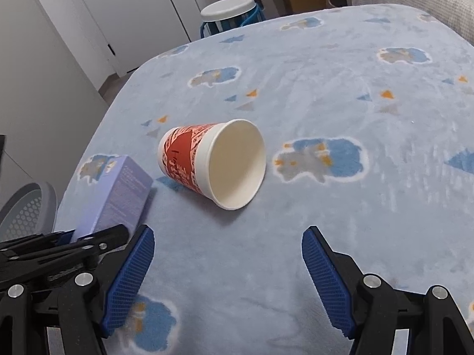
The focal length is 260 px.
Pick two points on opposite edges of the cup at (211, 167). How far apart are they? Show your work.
Physical size ≈ 9.0 cm
Edges: (165, 174), (266, 160)
Apparent size = √((266 − 165)² + (174 − 160)²) = 102 px
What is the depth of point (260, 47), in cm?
41.0
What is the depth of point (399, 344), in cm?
10.3
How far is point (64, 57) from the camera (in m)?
0.80
